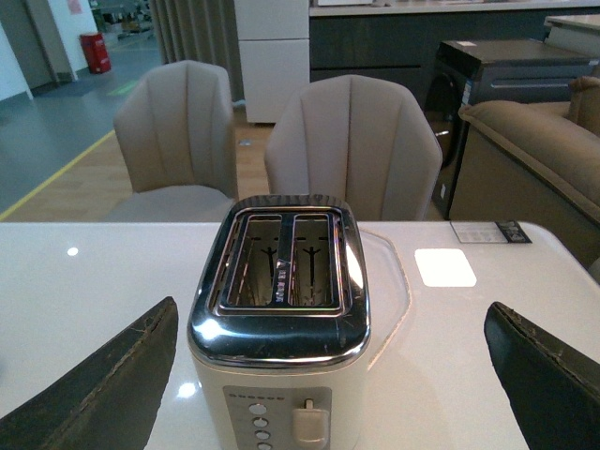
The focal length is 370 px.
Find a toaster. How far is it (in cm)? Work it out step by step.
Pixel: (279, 323)
Edge pixels: (188, 322), (369, 322)
Size in the image = 369 - 188 = 181 px
Actual size: about 14.5 cm
Distance = focal length * actual size / size in the image = 370 * 14.5 / 181 = 29.6 cm
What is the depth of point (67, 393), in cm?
6.6
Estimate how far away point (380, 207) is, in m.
1.172
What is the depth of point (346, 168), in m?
1.144
